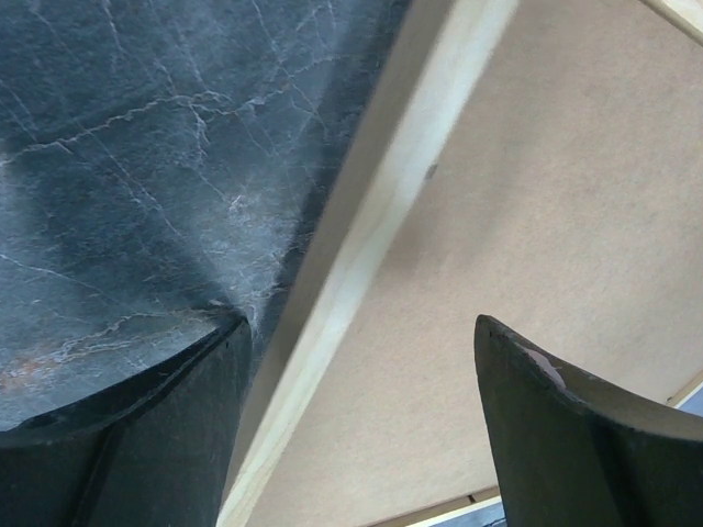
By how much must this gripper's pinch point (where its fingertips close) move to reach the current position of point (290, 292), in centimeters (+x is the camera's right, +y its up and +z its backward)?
(-2.2, 1.0, 0.0)

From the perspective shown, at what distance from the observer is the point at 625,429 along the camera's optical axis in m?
0.062

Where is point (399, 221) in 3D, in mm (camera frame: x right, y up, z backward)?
(14, 12, -136)

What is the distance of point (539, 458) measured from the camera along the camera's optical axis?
0.297 ft

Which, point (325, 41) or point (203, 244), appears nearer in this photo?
point (325, 41)

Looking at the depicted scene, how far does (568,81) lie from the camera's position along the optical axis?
0.128m

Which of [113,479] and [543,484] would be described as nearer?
[113,479]

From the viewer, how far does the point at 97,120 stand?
0.314 feet

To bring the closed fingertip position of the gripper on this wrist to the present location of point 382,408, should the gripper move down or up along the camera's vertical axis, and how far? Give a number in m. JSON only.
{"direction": "down", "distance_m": 0.045}

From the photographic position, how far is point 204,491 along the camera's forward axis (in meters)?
0.106

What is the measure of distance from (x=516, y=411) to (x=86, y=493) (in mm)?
83

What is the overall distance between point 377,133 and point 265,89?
0.029 metres

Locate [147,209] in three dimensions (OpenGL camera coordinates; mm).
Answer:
(-48, 13, -112)

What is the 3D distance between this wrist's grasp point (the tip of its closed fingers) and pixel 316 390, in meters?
0.041

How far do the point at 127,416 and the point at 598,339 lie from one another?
0.832ft

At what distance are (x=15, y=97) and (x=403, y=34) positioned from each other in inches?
3.11

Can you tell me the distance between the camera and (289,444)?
0.193 metres

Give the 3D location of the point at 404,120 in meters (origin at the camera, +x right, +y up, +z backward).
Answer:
(0.013, 0.034, -0.113)

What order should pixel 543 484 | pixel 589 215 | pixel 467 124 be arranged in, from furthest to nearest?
pixel 589 215
pixel 467 124
pixel 543 484

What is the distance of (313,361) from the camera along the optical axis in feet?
0.528

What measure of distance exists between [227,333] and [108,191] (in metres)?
0.044

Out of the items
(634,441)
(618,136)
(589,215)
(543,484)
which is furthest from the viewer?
(589,215)

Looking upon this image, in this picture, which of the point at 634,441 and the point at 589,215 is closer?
the point at 634,441

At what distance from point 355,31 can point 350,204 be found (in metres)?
0.042

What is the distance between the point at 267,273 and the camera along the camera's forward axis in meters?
0.141

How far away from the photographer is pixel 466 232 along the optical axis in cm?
15.3

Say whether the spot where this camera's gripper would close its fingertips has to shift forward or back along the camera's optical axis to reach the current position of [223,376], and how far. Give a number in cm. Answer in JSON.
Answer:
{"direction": "back", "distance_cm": 2.9}
